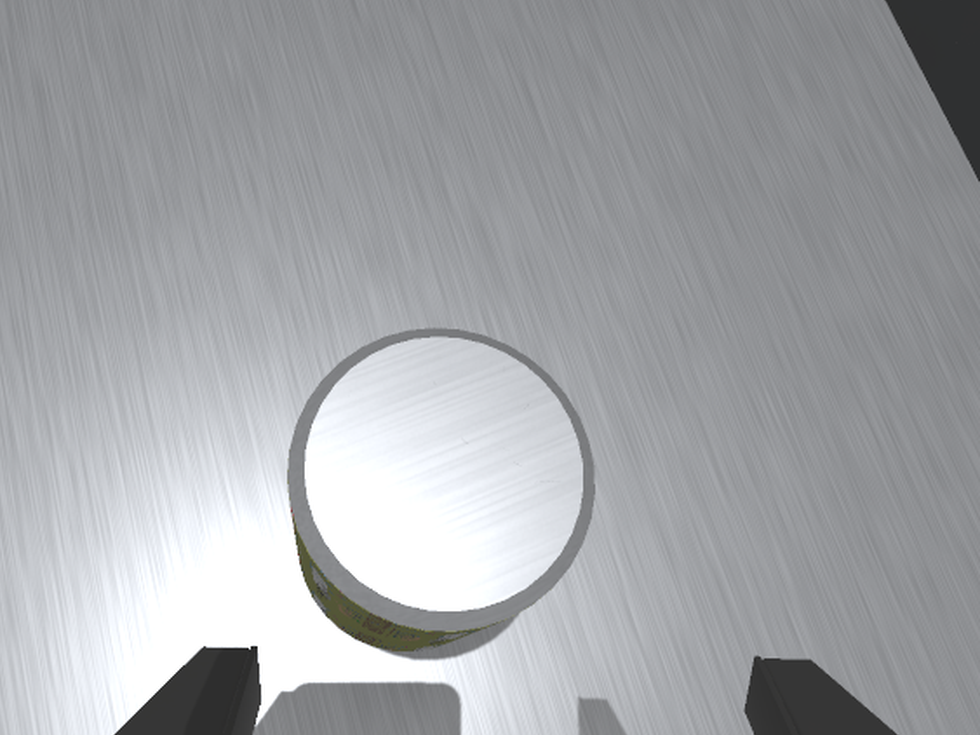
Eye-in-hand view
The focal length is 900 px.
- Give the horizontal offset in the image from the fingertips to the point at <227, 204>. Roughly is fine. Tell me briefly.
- Roughly 4 inches left.
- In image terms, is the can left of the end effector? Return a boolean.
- True
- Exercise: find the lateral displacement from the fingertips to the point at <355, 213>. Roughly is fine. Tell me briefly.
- Probably 2 inches left.
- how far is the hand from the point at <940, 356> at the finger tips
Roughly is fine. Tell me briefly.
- About 12 inches.
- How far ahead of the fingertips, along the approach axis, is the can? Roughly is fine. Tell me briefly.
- 3 inches or so.
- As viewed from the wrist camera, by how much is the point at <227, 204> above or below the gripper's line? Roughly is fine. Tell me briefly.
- You need 1 inch up.
